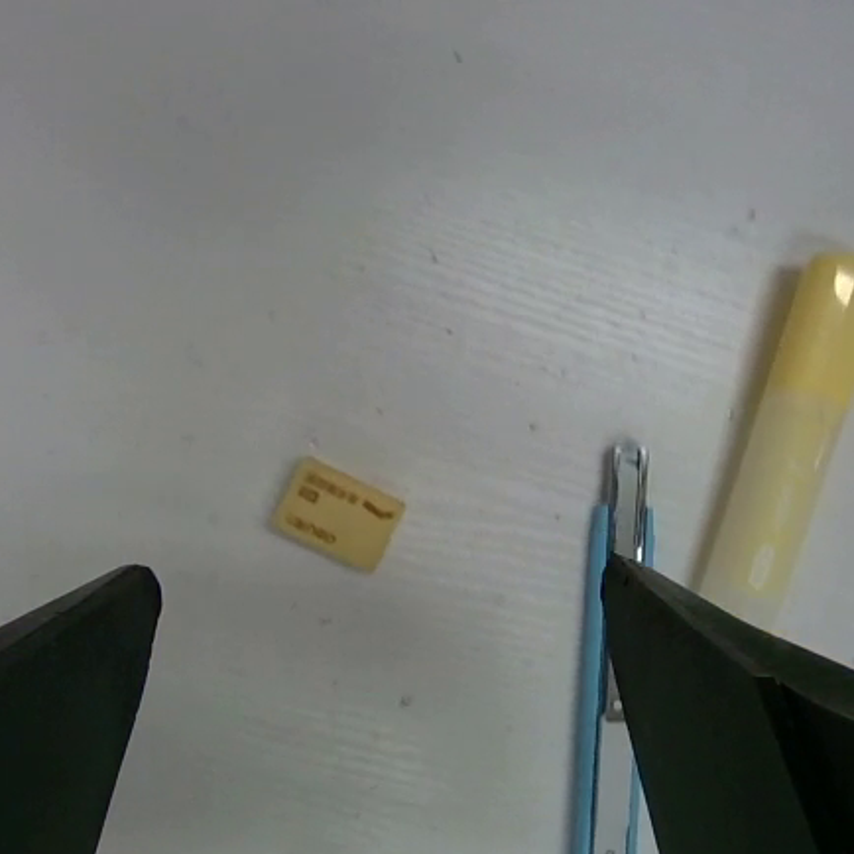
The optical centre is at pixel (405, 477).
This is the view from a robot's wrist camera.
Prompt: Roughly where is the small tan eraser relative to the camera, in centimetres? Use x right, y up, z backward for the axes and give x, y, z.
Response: -2.0, -1.0, -21.8

